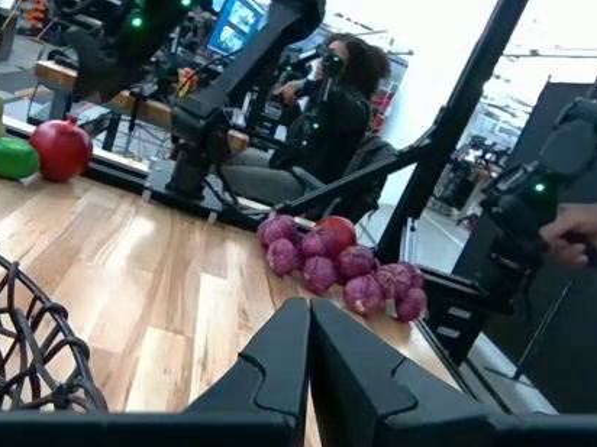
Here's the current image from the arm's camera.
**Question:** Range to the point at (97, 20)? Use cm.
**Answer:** It's roughly 55.8 centimetres from the lens.

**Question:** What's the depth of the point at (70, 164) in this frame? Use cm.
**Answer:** That's 64.4 centimetres.

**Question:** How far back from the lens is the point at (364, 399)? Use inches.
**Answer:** 2.5 inches, roughly.

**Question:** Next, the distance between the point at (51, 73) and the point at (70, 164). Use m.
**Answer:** Estimated: 1.161 metres.

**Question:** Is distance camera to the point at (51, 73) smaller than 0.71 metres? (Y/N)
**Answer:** N

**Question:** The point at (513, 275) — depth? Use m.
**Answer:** 0.874 metres or so.

